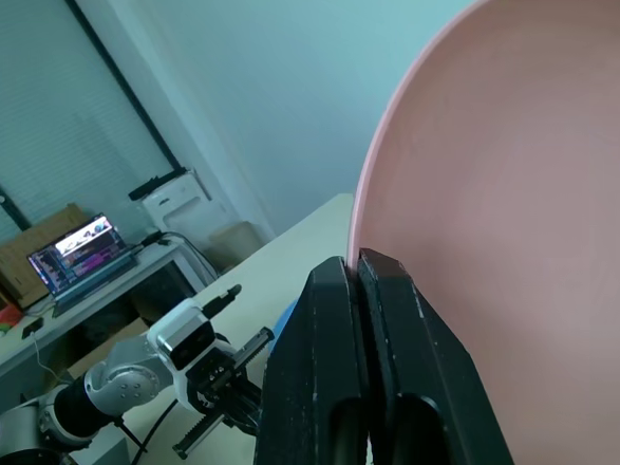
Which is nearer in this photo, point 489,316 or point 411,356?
point 411,356

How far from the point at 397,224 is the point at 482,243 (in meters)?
0.031

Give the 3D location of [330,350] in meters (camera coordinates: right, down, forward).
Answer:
(0.003, 0.018, 0.063)

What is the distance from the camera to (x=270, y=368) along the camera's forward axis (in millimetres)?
63

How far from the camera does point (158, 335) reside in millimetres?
314

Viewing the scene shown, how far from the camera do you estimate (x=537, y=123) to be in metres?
0.128

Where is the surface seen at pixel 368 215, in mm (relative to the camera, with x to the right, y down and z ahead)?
(14, -4, 102)

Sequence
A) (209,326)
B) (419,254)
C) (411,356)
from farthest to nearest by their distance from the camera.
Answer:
(209,326), (419,254), (411,356)

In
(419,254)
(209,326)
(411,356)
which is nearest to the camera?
(411,356)

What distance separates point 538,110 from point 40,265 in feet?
5.875

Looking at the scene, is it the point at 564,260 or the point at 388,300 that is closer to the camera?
the point at 388,300

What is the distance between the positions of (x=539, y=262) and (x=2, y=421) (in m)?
0.494

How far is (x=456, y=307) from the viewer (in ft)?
0.381

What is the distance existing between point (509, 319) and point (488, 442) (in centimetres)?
7.5

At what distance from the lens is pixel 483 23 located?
106mm

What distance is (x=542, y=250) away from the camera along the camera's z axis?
0.128 metres

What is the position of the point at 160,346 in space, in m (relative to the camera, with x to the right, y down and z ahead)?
(-0.113, 0.086, 0.313)

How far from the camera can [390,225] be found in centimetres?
10.9

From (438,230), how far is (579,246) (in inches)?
2.05

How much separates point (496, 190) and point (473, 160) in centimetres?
1.2

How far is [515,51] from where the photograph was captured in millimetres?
119

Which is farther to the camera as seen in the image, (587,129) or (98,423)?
(98,423)

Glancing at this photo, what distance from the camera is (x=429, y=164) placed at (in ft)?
0.377
